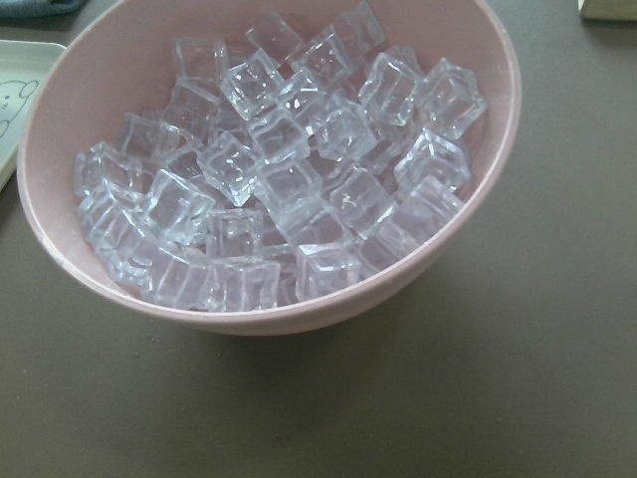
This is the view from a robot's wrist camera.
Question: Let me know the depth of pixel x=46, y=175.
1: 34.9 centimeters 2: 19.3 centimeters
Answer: 2

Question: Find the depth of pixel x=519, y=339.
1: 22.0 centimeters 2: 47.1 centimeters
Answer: 1

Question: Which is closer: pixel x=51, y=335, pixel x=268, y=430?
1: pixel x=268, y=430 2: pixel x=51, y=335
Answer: 1

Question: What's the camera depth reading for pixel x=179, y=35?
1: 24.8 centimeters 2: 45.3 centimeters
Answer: 1

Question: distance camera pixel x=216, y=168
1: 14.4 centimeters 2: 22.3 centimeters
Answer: 2

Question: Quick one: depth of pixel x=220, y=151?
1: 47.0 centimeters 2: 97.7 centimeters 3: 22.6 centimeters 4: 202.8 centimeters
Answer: 3

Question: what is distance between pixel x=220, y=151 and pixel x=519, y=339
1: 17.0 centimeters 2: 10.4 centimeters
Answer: 1

